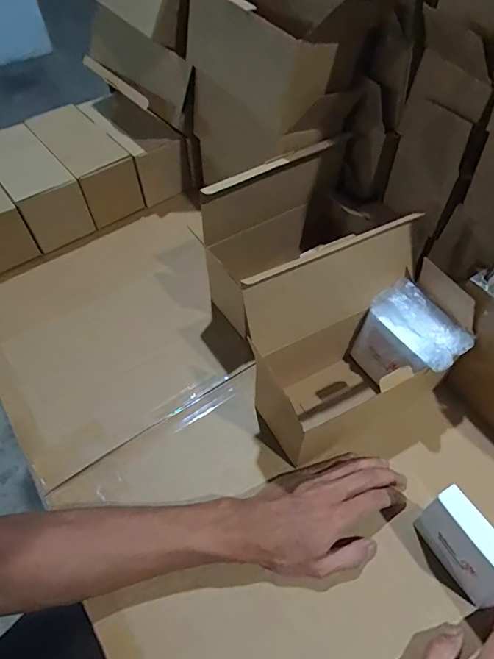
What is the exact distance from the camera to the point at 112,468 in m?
0.458

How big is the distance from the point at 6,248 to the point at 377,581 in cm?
63.7

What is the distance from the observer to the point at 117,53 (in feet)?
2.130

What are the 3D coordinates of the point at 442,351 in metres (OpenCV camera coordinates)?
(0.195, 0.022, 0.423)

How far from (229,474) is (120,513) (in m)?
0.122

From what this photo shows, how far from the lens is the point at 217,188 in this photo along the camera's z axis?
46.3 cm

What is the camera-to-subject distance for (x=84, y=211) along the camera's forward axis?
2.117ft

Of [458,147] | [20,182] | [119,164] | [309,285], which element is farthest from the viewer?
[20,182]

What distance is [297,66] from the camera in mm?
426

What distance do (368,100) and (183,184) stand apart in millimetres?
341

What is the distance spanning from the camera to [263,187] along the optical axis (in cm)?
50.7

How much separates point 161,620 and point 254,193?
0.449m

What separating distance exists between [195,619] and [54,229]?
544mm

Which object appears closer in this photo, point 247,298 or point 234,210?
point 247,298

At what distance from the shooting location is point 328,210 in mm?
622

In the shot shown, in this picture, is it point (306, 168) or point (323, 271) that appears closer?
point (323, 271)

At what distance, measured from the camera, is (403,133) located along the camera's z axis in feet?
1.658

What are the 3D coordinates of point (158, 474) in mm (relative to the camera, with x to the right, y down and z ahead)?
(-95, 155, 454)

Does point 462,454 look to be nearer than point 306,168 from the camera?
Yes

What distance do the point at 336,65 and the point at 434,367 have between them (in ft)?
1.088

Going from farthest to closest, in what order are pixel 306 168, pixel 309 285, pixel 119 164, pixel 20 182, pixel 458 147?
pixel 20 182 → pixel 119 164 → pixel 306 168 → pixel 458 147 → pixel 309 285

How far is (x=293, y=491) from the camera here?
1.325 feet

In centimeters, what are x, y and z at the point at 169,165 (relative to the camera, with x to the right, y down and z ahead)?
(-12.6, -26.7, 69.2)
